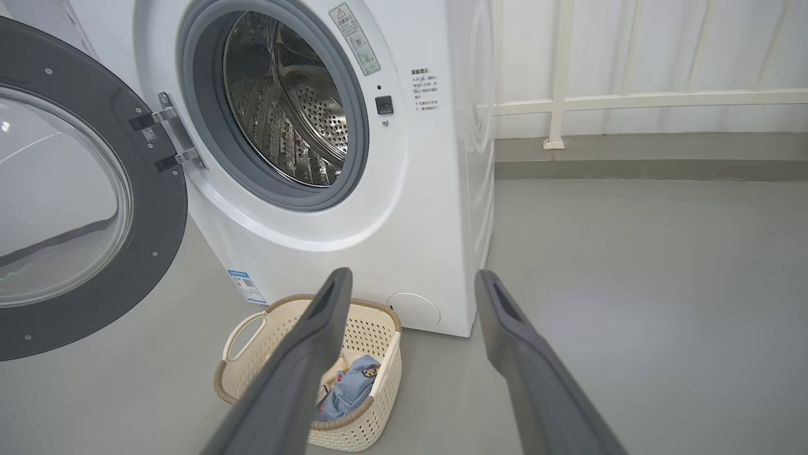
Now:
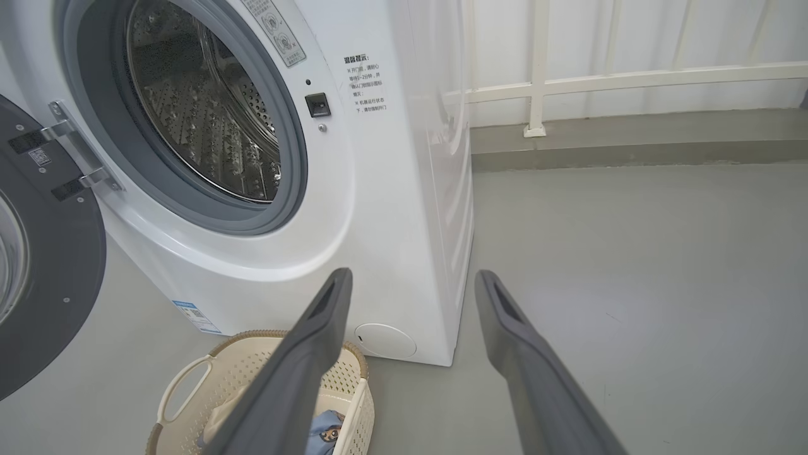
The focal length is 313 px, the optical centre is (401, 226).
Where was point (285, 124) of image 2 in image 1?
[355, 118]
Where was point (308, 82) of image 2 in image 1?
[379, 87]
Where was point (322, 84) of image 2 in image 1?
[390, 89]
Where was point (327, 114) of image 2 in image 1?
[390, 112]
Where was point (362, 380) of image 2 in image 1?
[397, 333]
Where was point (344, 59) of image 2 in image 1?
[411, 71]
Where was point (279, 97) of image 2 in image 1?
[354, 97]
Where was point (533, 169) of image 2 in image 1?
[550, 179]
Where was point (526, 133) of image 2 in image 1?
[546, 145]
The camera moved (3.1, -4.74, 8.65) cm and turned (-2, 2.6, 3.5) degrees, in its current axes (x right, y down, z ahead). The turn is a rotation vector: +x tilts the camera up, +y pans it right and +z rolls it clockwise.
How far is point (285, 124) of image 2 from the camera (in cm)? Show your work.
Same point in image 1: (355, 118)
Lens distortion: small
Corrected for the turn = (355, 118) rotated by (2, -2.6, -3.5) degrees = (333, 108)
Shift in x = 333 - 285 = 48 px
Pixels from centre = 333 - 401 = -68 px
Depth = (focal length * move right - pixels from centre * move ahead) / shift = (313 * 3.1 - (-68) * 8.65) / 48 = (970.3 - (-588.2)) / 48 = 1558.5 / 48 = 32.5 cm
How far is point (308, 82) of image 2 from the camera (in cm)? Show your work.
Same point in image 1: (379, 87)
Lens distortion: small
Corrected for the turn = (379, 87) rotated by (2, -2.6, -3.5) degrees = (355, 75)
Shift in x = 355 - 308 = 47 px
Pixels from centre = 355 - 401 = -46 px
Depth = (focal length * move right - pixels from centre * move ahead) / shift = (313 * 3.1 - (-46) * 8.65) / 47 = (970.3 - (-397.9)) / 47 = 1368.2 / 47 = 29.1 cm
